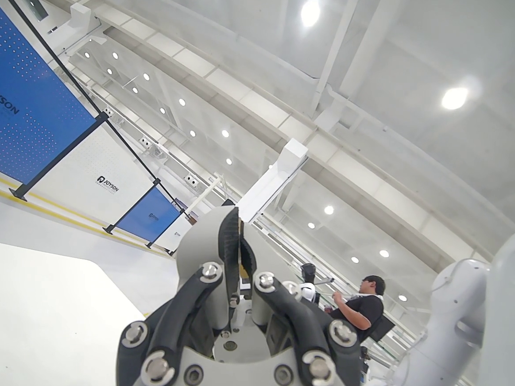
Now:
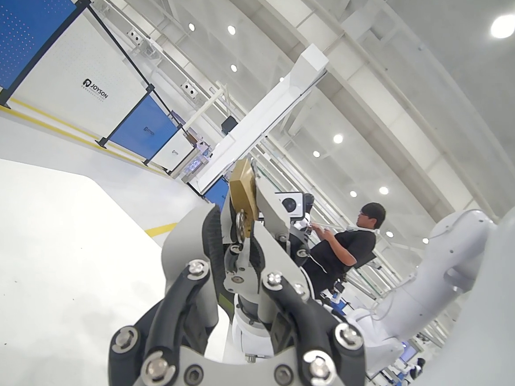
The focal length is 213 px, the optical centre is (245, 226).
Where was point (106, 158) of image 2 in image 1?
[111, 243]
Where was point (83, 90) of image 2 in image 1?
[96, 185]
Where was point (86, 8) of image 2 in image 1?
[104, 122]
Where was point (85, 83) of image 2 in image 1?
[99, 180]
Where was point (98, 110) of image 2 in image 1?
[108, 202]
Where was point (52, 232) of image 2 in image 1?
[50, 316]
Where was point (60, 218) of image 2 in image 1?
[59, 302]
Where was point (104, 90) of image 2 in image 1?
[116, 185]
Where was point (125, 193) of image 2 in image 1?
[126, 276]
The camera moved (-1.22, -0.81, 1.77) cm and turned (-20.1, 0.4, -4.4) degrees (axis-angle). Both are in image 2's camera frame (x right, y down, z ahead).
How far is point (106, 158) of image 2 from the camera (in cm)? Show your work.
Match in image 1: (111, 243)
Lens distortion: small
With the camera's turn undone = (111, 243) rotated by (20.1, -0.4, 4.4) degrees = (105, 156)
Parallax in y = 156 - 158 = -2 px, too small to triangulate
Depth ≈ 275.0 cm
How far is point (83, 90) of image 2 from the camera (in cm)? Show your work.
Match in image 1: (96, 185)
Lens distortion: too large to triangulate
Depth ≈ 221.8 cm
